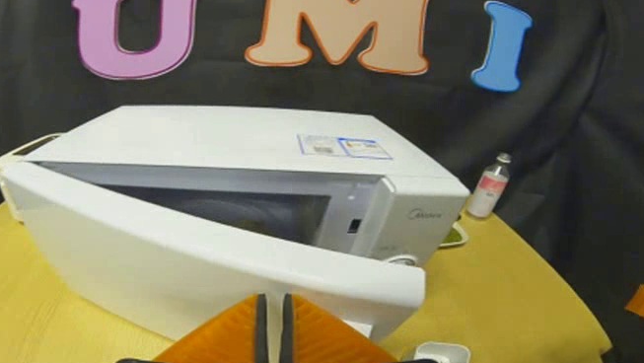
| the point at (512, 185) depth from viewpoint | 0.760m |
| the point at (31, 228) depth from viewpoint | 0.191m |
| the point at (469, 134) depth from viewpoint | 0.682m |
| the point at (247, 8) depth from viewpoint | 0.476m |
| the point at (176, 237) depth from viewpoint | 0.149m |
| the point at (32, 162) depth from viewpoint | 0.188m |
